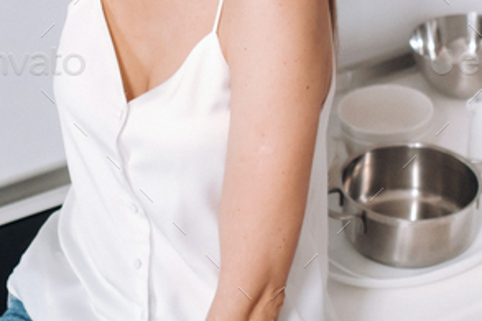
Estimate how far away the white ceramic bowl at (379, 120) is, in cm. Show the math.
Edge pixels: (340, 126), (432, 103)
Actual size ≈ 14.6 cm
Size in the image = √((432 - 340)² + (126 - 103)²) = 95 px
Focal length ≈ 1220 px
Depth = focal length × actual size / size in the image = 1220 × 14.6 / 95 = 187.5 cm
